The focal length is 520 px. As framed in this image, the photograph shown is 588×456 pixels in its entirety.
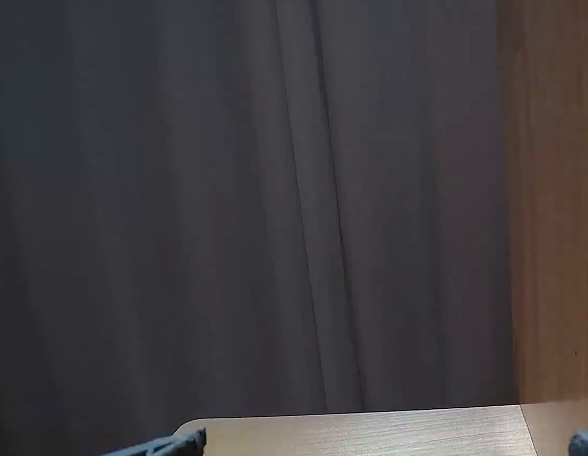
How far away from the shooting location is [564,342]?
0.27 meters

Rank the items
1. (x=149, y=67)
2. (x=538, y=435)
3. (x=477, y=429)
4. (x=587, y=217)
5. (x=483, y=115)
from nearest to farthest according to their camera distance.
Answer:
1. (x=587, y=217)
2. (x=538, y=435)
3. (x=477, y=429)
4. (x=483, y=115)
5. (x=149, y=67)

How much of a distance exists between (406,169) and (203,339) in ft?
1.83

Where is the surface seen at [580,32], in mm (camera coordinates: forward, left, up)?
(220, -127, 93)

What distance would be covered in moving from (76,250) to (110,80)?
0.37m

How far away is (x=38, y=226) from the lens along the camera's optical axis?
1.21 meters

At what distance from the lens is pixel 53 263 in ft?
3.95

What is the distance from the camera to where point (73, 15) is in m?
1.14

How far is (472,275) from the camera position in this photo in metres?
0.98

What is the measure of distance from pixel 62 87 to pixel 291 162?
527 millimetres

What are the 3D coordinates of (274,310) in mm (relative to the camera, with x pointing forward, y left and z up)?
(1081, 46, -167)

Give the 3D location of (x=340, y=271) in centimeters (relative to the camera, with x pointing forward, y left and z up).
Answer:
(104.5, -8.8, -8.3)

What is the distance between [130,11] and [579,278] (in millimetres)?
1095

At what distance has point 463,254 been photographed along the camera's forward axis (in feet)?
3.24

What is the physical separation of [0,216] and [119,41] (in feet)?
1.59

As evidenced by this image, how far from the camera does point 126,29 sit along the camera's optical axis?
1.11m

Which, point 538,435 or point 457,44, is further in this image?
point 457,44

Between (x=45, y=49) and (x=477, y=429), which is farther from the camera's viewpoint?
(x=45, y=49)

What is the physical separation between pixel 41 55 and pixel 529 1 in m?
1.12

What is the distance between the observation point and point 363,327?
1.05 meters

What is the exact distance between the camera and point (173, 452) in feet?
0.29

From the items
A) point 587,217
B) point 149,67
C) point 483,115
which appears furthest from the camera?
point 149,67

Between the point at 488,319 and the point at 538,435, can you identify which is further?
the point at 488,319
